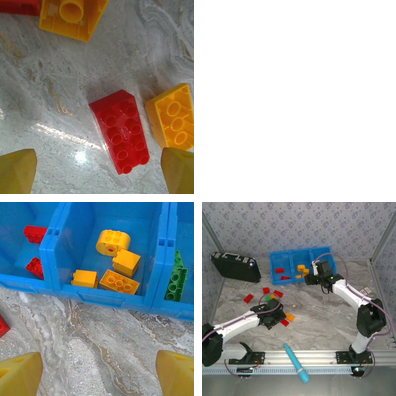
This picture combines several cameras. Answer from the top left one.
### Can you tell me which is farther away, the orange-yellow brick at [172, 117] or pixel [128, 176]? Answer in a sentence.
Pixel [128, 176] is further.

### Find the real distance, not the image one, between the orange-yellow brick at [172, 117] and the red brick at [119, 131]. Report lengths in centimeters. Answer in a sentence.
My estimate is 4.7 cm.

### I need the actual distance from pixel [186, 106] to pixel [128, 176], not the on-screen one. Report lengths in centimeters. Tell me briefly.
9.2 cm

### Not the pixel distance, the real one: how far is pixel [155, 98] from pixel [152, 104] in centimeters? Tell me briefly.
Roughly 0.8 cm in a straight line.

